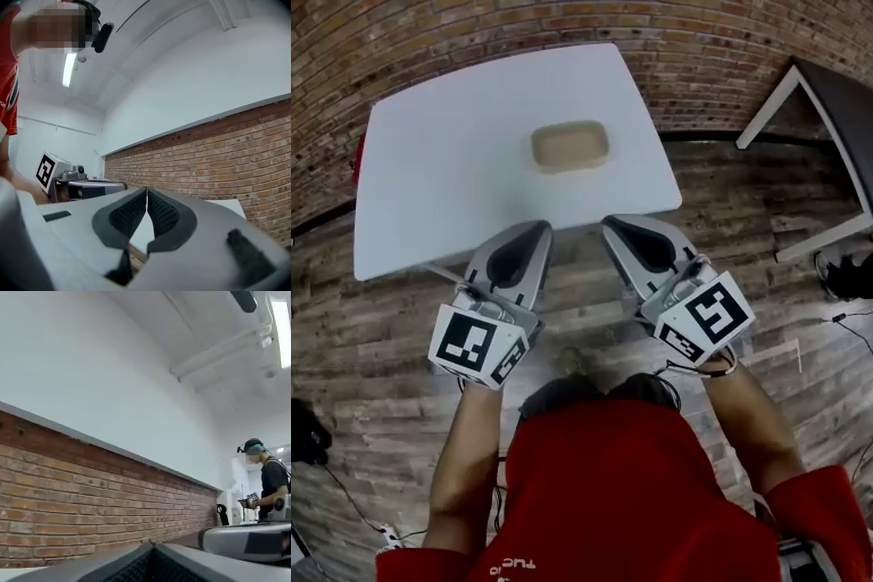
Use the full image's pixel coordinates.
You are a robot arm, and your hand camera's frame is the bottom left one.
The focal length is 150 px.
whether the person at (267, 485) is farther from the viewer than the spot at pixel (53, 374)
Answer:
Yes.
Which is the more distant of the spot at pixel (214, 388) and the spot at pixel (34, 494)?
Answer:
The spot at pixel (214, 388).
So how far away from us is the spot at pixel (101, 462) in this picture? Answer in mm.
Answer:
~1070 mm.
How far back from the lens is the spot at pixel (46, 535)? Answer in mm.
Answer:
~628 mm.
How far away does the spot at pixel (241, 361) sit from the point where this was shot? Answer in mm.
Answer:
~2311 mm.
